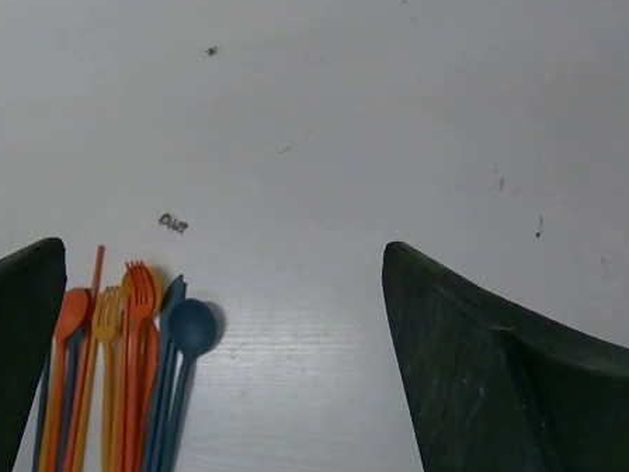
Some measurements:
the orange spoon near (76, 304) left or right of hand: left
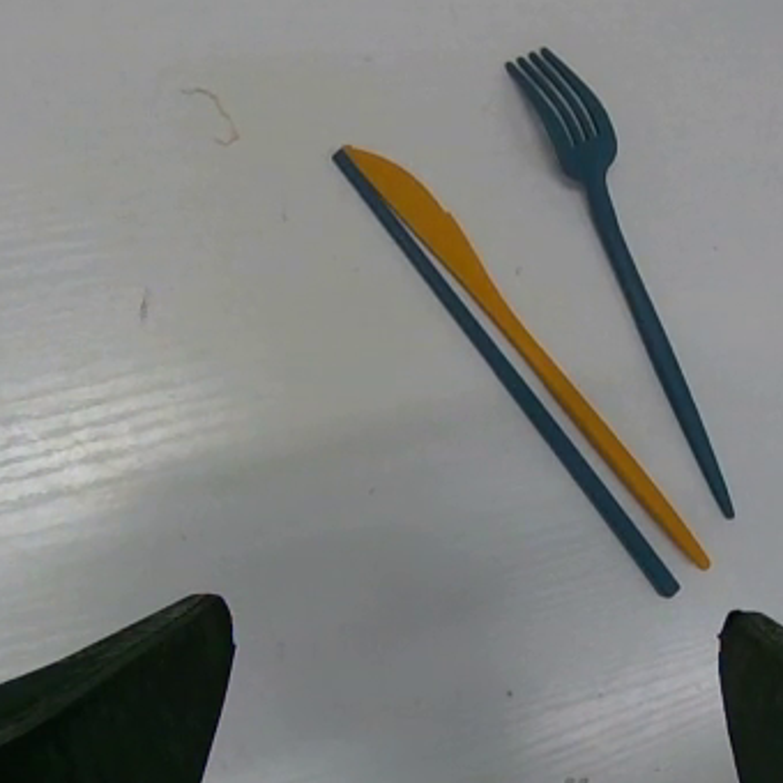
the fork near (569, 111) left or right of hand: right
